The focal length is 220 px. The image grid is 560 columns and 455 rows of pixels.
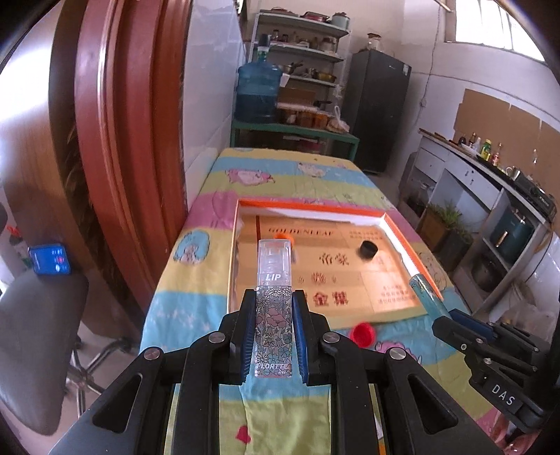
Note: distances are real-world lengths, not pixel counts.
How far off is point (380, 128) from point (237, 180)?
224.1 cm

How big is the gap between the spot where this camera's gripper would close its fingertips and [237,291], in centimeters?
13.7

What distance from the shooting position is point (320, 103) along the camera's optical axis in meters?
2.01

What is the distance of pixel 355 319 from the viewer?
0.23 m

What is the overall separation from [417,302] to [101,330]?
0.93 meters

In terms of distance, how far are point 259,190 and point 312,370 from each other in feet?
1.44

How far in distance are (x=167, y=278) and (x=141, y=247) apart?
0.332ft

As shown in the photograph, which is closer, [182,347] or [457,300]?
[182,347]

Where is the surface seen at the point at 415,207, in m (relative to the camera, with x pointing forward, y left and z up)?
(1.494, -1.143, 0.266)

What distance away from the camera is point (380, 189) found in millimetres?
1997

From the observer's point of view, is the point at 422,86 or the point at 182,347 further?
the point at 422,86

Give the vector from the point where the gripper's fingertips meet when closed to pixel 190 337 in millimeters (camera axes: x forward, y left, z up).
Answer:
(72, 92, -70)

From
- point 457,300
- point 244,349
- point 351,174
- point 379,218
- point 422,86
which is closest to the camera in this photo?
point 244,349

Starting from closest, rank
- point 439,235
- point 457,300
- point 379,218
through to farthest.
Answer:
point 457,300, point 379,218, point 439,235

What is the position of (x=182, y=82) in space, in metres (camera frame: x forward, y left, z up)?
(0.236, 0.140, 0.234)

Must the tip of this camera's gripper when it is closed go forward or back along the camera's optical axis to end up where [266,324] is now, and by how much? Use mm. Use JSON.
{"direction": "back", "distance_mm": 22}

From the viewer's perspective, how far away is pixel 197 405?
0.05 meters

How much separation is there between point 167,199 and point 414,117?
8.697 feet

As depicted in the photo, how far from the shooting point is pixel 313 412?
0.16 m

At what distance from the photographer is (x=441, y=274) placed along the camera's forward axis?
13.04 inches

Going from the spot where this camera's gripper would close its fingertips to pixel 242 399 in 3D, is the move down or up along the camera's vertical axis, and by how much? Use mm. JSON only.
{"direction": "down", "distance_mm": 115}

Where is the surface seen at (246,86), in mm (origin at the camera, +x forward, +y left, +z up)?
(1019, 174, 888)

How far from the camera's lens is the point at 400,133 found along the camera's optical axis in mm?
2053

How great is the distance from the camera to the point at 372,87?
1.67 meters

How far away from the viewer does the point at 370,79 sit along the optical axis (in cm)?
160.9

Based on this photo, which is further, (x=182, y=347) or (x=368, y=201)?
(x=368, y=201)
